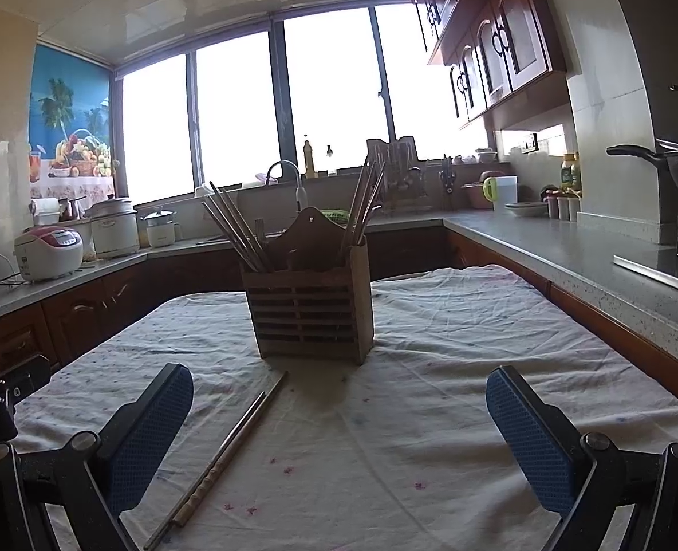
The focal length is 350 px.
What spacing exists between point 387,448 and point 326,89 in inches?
86.13

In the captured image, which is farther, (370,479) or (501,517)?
(370,479)

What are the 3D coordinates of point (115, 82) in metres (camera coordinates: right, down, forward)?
(-1.720, -1.467, 2.004)

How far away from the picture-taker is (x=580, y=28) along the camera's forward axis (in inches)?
22.85

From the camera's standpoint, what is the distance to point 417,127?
6.586 ft

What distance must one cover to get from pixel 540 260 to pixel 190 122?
230.2 centimetres

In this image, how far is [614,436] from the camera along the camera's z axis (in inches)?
7.41

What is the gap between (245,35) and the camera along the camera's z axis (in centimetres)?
193.1

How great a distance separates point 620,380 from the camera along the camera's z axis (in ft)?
0.833

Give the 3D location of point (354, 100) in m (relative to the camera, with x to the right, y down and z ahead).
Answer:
(0.099, -1.084, 2.005)

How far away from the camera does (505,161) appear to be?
73.96 inches

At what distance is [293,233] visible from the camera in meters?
0.460

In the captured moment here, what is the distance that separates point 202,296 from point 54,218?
1.446m

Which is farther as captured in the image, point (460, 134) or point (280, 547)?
point (460, 134)

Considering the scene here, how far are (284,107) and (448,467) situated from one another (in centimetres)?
222.0

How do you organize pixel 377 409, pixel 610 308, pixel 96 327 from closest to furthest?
1. pixel 377 409
2. pixel 610 308
3. pixel 96 327

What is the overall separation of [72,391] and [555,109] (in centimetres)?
173.9

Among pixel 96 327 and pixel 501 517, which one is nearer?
pixel 501 517

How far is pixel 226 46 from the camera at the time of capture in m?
1.981

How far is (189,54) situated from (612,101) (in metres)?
2.496

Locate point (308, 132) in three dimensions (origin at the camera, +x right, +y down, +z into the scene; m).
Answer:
(-0.187, -0.891, 2.069)

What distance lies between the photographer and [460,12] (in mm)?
1089

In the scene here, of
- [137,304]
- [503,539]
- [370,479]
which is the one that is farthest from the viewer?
[137,304]
